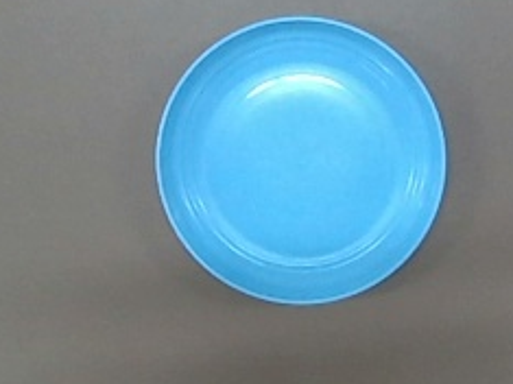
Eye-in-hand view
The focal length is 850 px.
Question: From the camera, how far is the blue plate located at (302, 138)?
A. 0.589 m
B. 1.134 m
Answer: A

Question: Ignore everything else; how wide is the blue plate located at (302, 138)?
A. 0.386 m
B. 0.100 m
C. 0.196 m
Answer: C

